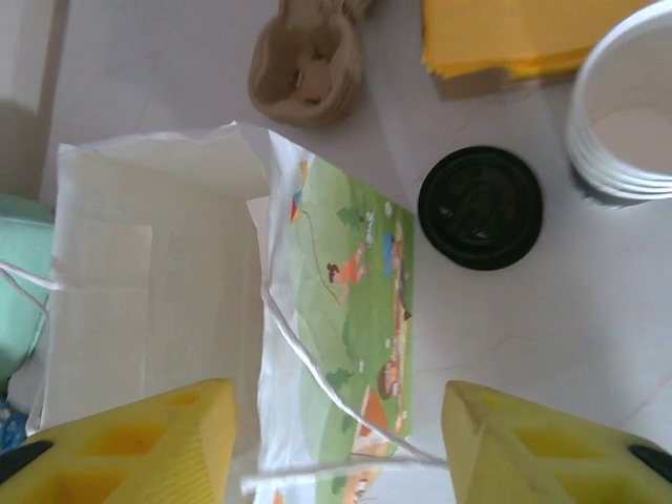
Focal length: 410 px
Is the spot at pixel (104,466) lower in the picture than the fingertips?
Yes.
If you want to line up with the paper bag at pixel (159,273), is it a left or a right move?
Should be left.
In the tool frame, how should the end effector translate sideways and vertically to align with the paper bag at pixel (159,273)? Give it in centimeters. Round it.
The gripper should go 12 cm to the left and 6 cm down.
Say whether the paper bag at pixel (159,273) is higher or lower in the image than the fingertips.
In the image, the paper bag at pixel (159,273) appears higher than the fingertips.
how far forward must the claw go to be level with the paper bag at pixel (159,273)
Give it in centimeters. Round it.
Approx. 16 cm.
